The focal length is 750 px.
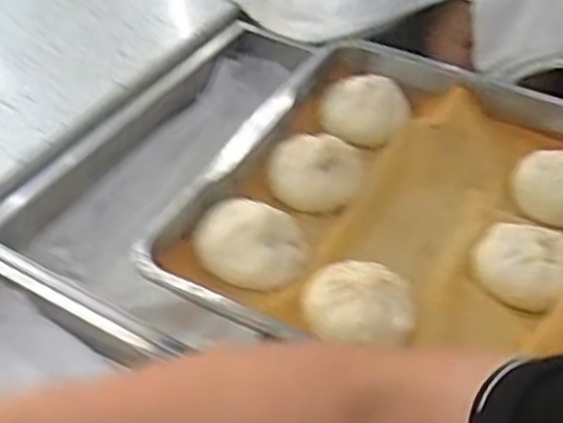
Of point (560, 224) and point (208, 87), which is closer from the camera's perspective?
point (560, 224)

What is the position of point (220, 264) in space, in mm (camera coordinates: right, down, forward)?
(-51, 45, 633)

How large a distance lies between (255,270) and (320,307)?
70mm

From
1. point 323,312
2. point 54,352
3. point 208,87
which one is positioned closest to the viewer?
point 323,312

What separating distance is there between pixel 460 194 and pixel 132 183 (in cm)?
33.0

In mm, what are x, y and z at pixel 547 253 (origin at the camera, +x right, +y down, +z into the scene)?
(221, 36, 629)

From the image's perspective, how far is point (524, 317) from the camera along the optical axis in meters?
0.618

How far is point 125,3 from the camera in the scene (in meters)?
1.053

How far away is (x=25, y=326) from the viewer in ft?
2.198

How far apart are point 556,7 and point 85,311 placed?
604 mm

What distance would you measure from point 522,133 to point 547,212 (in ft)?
0.349

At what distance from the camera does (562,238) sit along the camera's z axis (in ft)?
2.144

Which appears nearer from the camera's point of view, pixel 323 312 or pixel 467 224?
pixel 323 312

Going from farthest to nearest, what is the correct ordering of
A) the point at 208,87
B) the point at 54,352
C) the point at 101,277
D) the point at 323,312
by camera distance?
the point at 208,87 → the point at 101,277 → the point at 54,352 → the point at 323,312

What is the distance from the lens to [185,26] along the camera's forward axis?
1.054 m

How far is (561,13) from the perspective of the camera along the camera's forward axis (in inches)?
33.62

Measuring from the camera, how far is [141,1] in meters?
1.066

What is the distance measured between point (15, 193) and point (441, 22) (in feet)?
1.702

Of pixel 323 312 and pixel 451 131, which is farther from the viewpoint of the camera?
pixel 451 131

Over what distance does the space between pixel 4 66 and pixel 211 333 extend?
1.566 feet

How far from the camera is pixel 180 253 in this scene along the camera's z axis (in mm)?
632

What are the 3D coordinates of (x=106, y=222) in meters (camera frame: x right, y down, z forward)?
(-0.177, 0.012, 0.764)

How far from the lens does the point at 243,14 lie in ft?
3.510
